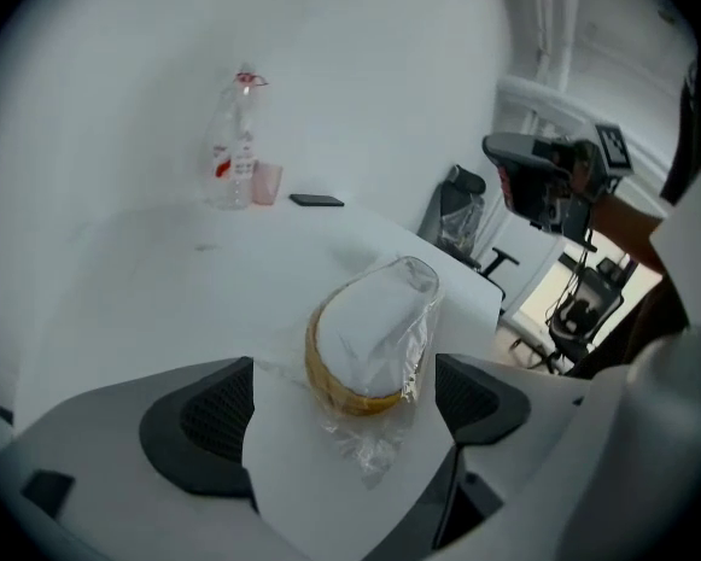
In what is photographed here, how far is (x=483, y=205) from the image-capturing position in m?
1.221

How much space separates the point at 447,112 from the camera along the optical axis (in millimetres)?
664

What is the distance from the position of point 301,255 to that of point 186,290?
6.94 inches

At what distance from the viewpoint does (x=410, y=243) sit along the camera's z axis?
0.472m

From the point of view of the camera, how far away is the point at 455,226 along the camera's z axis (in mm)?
1166

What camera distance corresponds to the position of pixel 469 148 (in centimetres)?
106.6

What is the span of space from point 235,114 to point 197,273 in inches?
13.77

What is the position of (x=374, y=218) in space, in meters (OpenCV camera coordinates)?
(0.078, -0.198, 0.561)

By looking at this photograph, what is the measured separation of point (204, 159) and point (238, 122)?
0.111 metres

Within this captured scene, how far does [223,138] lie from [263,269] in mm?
326

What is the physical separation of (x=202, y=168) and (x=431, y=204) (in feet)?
4.320

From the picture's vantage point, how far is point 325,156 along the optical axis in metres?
0.487

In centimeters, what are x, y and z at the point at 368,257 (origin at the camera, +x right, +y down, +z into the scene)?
(3.5, -4.4, 34.8)

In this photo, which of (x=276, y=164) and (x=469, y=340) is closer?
(x=469, y=340)

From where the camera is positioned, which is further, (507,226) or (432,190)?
(507,226)

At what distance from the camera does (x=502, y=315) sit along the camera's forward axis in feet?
5.518

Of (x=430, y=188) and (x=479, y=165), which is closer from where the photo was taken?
(x=430, y=188)

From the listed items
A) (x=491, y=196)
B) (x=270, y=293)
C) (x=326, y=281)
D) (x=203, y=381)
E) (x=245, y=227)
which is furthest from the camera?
(x=491, y=196)

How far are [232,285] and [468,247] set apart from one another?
5.080 ft

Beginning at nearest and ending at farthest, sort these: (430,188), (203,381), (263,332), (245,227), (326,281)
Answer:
(203,381) < (263,332) < (326,281) < (245,227) < (430,188)

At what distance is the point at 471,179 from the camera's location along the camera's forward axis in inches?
43.25

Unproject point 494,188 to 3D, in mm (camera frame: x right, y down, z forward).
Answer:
(1360, -845, 1321)

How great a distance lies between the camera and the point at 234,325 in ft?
0.559
